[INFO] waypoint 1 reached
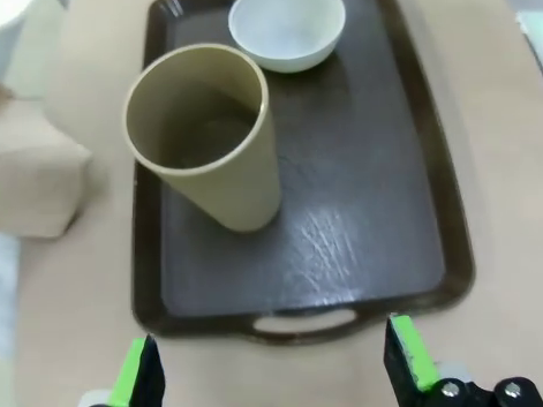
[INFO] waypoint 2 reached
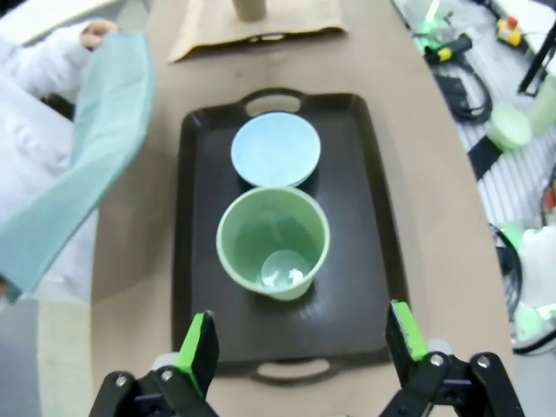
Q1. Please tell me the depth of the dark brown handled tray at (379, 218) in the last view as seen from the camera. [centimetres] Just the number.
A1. 40.1

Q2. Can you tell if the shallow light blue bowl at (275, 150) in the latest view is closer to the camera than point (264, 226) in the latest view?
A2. No.

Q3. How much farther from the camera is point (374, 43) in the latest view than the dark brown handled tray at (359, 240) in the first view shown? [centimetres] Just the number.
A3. 18.7

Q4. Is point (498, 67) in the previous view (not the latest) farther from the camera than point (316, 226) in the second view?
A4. Yes.

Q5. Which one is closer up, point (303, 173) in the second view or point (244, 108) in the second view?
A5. point (303, 173) in the second view

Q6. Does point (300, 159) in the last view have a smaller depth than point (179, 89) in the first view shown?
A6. No.

